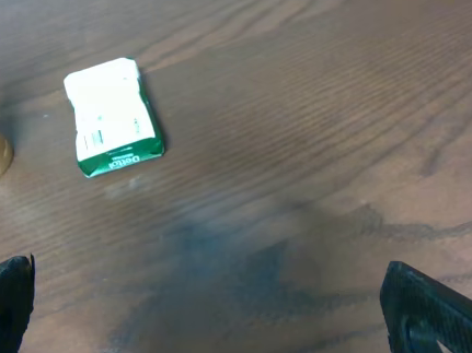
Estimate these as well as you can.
Input: What distance is the green-white packet near (119, 142) from the robot's fingertips? Use a full sentence.
Output: The distance separating the green-white packet near (119, 142) from the fingertips is 156 millimetres.
